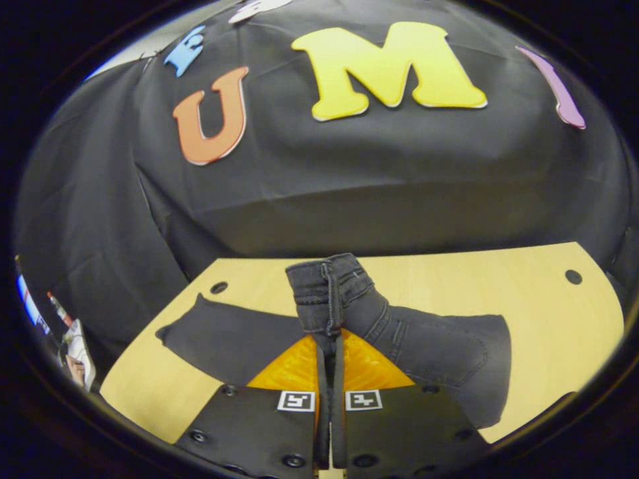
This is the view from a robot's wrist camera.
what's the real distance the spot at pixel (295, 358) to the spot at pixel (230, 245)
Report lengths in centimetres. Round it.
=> About 64 centimetres.
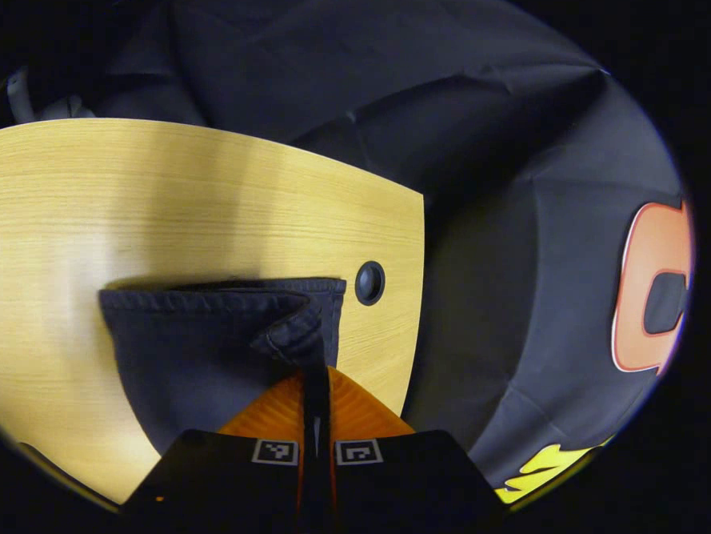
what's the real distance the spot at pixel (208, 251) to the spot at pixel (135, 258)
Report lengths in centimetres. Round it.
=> About 6 centimetres.
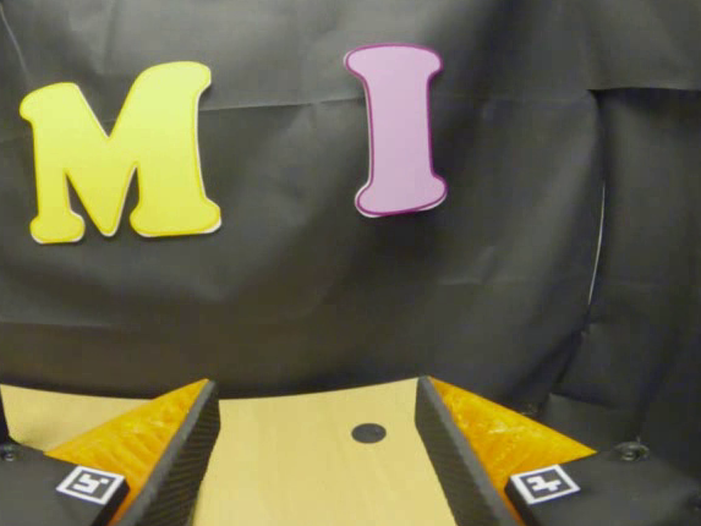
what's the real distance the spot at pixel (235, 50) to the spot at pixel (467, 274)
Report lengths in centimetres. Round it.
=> About 62 centimetres.
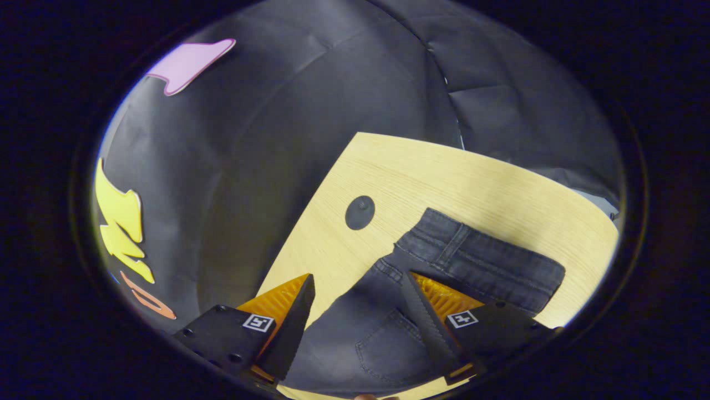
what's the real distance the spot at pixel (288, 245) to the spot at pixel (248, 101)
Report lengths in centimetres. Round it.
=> About 34 centimetres.
